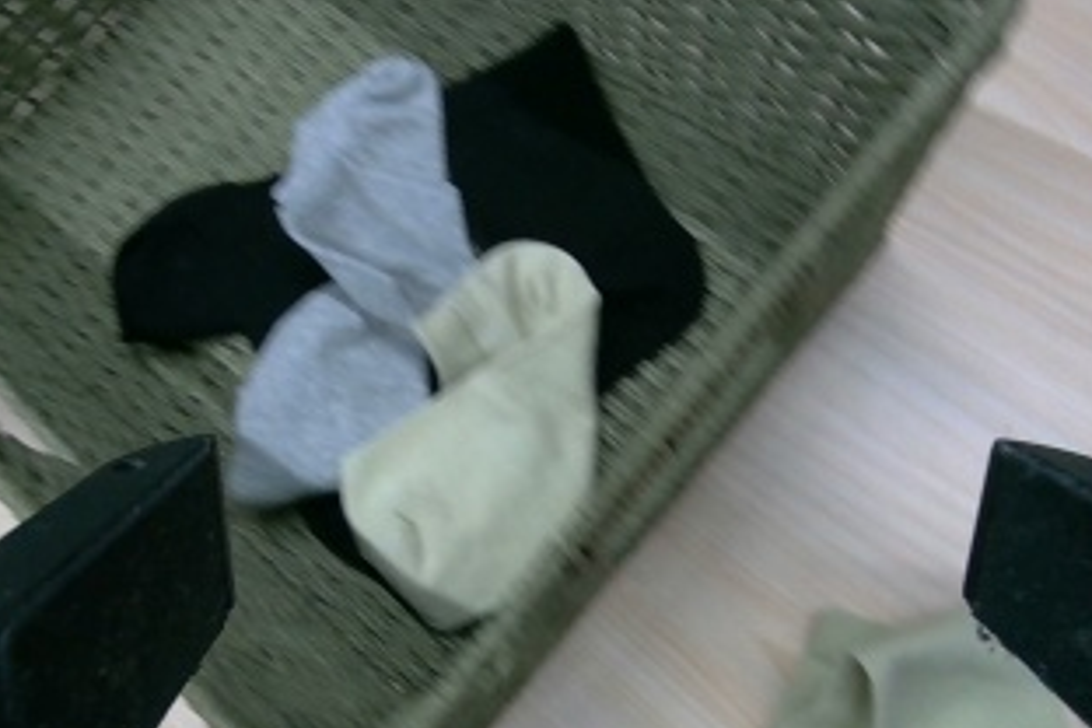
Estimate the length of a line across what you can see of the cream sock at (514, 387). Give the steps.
Actual size ≈ 13.5 cm
Opposite edges: (401, 594), (580, 269)
Size in pixels = √((580 − 401)² + (594 − 269)²) = 371 px
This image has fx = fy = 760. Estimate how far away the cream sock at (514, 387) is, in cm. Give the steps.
Depth = focal length × actual size ÷ size in pixels = 760 × 13.5 ÷ 371 = 27.7 cm
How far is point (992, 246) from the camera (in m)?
0.28
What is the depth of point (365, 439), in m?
0.28
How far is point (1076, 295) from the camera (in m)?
0.27
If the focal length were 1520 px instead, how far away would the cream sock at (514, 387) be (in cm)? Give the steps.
Depth = focal length × actual size ÷ size in pixels = 1520 × 13.5 ÷ 371 = 55.3 cm
